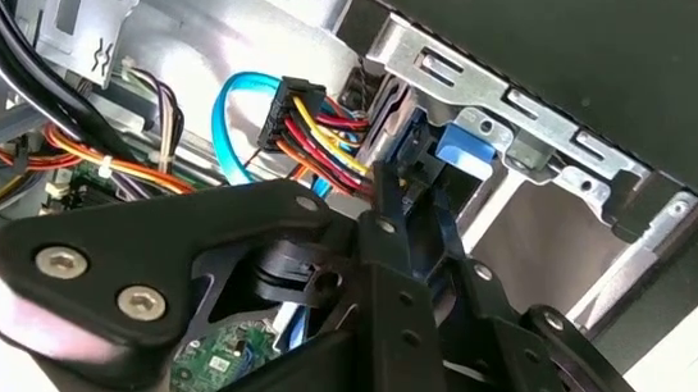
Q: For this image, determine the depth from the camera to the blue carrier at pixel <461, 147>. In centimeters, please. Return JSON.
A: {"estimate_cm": 14.1}
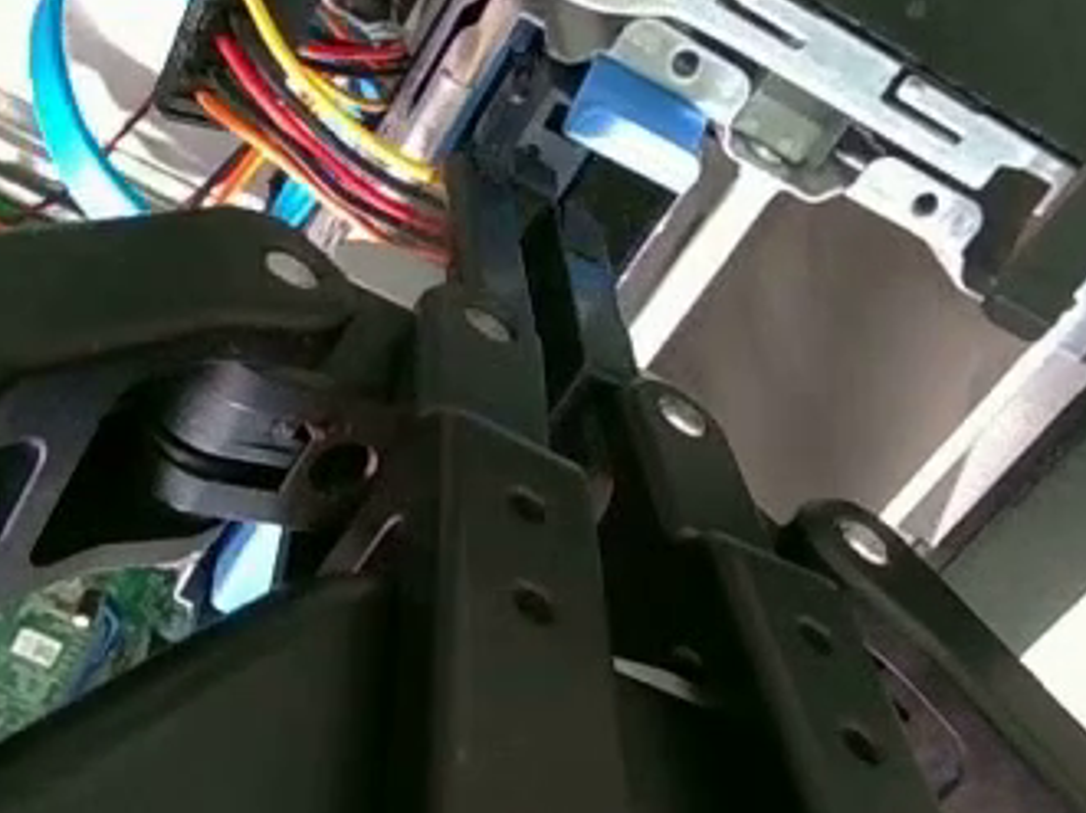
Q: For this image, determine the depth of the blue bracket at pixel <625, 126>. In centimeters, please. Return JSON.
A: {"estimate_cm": 15.3}
